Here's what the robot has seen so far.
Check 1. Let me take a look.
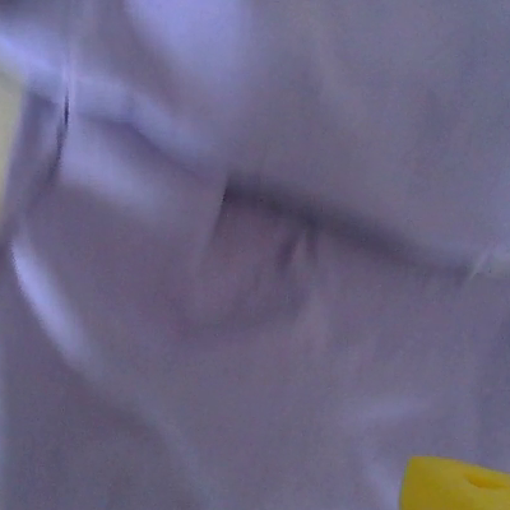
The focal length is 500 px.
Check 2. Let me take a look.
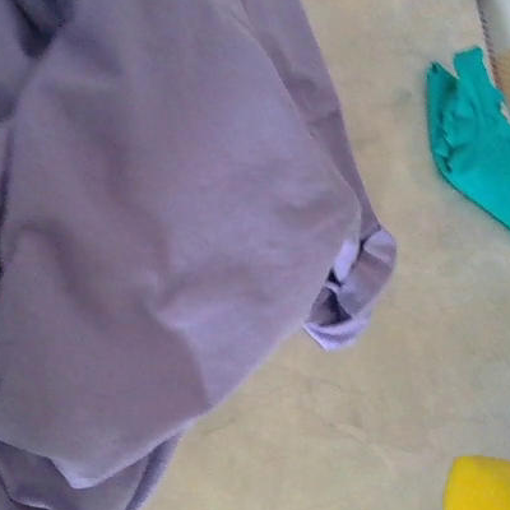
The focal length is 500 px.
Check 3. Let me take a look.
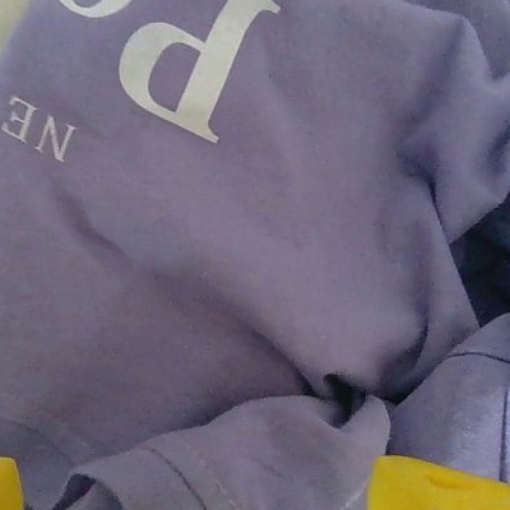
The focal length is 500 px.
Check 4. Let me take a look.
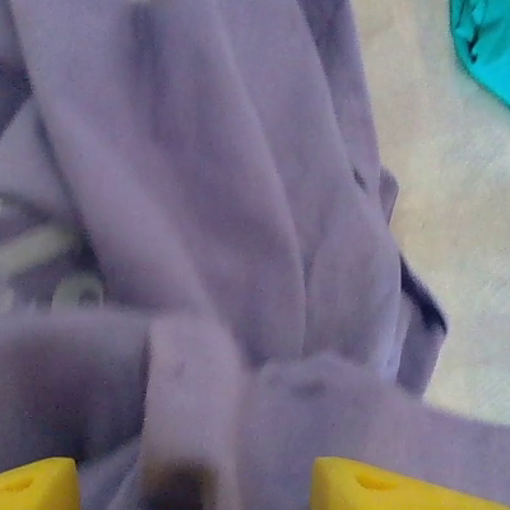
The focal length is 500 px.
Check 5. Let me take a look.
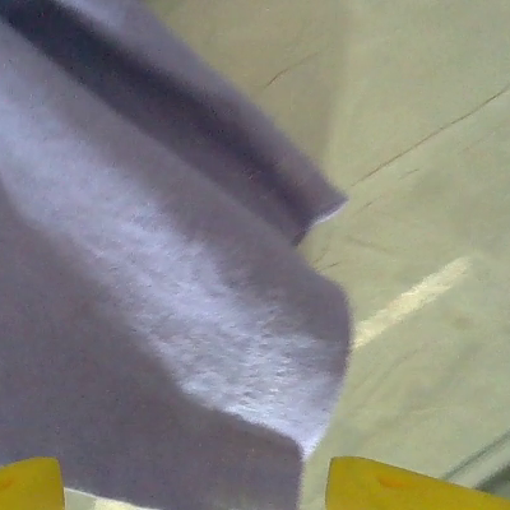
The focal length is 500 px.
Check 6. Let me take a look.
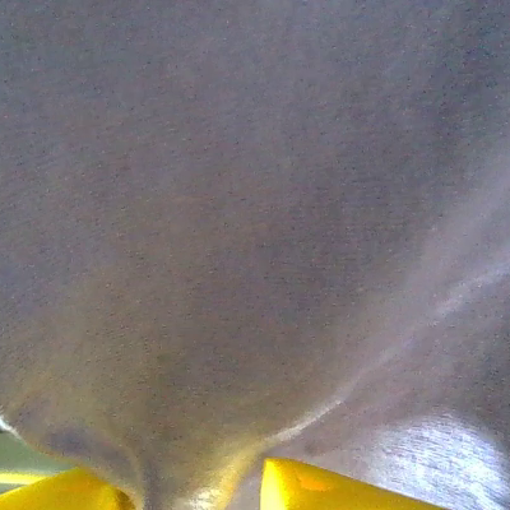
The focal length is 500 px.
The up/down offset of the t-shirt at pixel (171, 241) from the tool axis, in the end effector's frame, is 5.1 cm up.
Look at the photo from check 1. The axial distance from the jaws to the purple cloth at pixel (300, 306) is 14.5 cm.
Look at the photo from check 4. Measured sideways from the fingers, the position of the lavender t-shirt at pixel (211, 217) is 0.7 cm to the right.
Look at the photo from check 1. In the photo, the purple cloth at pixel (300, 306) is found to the right of the gripper.
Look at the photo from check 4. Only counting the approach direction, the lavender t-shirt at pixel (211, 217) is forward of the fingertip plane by 11.0 cm.
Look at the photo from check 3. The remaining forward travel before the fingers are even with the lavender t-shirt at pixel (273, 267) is 7.4 cm.
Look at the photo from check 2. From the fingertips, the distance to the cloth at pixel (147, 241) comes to 15.4 cm.
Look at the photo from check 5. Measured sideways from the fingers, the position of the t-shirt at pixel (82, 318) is 3.1 cm to the left.
